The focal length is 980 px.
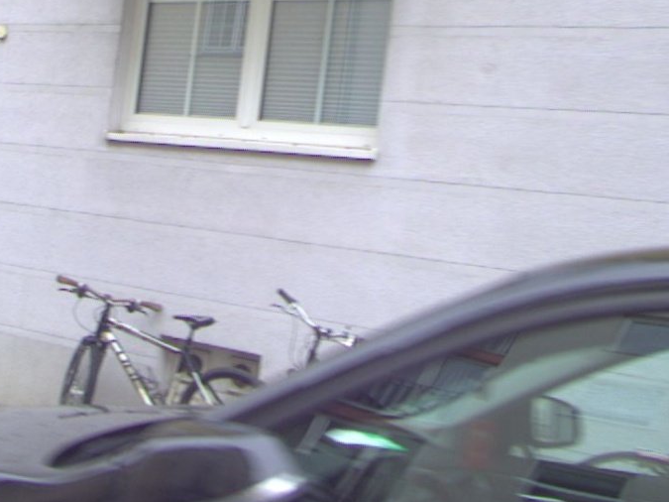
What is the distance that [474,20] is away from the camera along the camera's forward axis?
5.28 meters

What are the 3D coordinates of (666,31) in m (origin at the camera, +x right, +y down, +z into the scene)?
(1.56, -1.01, 4.87)

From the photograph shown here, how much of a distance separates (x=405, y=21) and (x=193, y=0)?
1.56 m

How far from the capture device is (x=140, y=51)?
250 inches

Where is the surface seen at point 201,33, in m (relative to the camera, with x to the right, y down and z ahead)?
(-0.86, -1.34, 6.17)

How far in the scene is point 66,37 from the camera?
21.1 feet

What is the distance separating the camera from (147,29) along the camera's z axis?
20.8 ft

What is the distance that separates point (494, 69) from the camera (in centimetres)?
518

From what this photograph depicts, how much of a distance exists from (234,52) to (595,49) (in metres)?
2.21

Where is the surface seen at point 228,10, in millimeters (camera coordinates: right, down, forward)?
(-680, -1452, 6097)

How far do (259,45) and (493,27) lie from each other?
4.86 ft

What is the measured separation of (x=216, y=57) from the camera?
6.14m

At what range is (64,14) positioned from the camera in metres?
6.44

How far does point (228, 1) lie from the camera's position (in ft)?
19.9

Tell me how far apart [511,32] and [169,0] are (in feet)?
7.60

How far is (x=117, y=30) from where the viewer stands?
6248 mm

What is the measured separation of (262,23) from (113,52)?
1.04 metres
